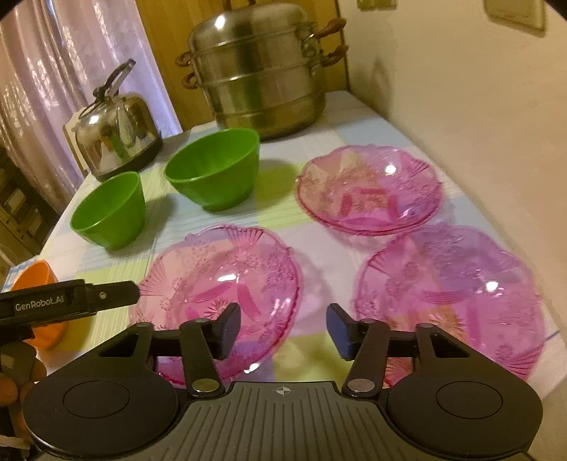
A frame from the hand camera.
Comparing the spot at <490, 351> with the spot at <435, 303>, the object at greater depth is the spot at <435, 303>.
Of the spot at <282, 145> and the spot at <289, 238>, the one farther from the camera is the spot at <282, 145>.
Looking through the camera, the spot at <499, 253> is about 19 cm away.
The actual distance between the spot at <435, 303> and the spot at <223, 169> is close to 28 cm.
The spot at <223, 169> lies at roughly 32 cm from the camera.
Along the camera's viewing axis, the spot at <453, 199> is 31 cm out.
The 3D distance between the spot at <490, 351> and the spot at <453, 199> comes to 22 cm.
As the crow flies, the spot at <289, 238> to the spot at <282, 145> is 25 cm.
